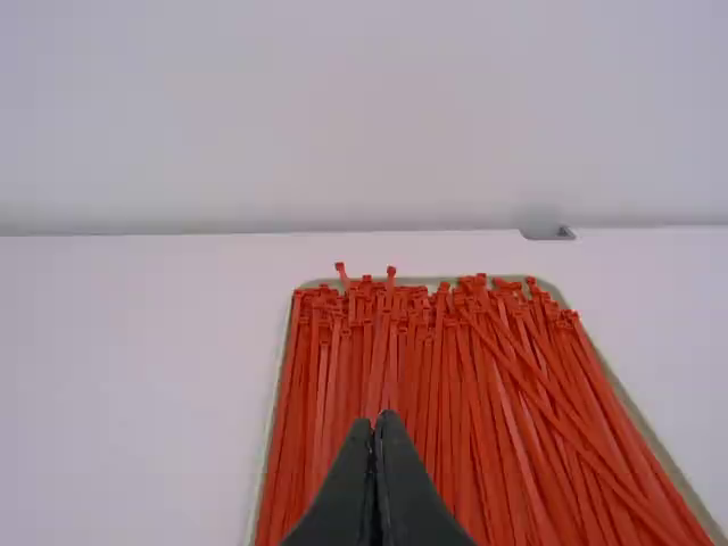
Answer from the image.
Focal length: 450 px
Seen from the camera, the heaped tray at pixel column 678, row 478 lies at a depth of 28.2 centimeters.
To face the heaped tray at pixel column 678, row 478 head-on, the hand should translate 19.5 centimeters right and 16.7 centimeters down.
